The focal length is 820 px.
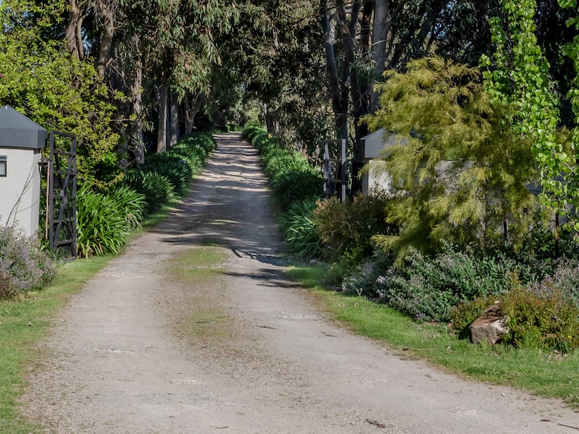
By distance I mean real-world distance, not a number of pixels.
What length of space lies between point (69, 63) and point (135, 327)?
9.20 m

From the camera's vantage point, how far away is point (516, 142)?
10781mm

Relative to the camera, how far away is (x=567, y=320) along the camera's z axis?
29.1ft

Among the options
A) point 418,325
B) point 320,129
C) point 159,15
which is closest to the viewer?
point 418,325

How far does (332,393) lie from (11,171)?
311 inches

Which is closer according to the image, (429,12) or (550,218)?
(550,218)

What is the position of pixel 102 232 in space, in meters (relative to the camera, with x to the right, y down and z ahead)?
(-3.63, 0.31, 15.80)

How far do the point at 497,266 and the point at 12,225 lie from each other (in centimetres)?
743

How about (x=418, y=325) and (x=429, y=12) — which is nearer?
(x=418, y=325)

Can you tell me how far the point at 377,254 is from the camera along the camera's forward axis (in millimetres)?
12591

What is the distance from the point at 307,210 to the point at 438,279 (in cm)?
848

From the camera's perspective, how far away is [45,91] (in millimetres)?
16020

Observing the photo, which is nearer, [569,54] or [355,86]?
[569,54]

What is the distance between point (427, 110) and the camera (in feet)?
37.0

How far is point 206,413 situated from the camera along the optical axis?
6324mm

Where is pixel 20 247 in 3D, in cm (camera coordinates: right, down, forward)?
(-392, 44, 1179)

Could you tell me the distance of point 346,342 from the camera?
31.0 feet

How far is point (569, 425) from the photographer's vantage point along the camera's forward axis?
6335mm

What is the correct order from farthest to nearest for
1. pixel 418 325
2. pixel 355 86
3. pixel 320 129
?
pixel 320 129
pixel 355 86
pixel 418 325

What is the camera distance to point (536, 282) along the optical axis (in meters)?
10.1

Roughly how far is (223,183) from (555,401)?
30116mm

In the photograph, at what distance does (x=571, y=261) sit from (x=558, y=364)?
8.86ft

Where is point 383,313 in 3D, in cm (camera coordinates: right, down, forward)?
(125, 128, 1106)
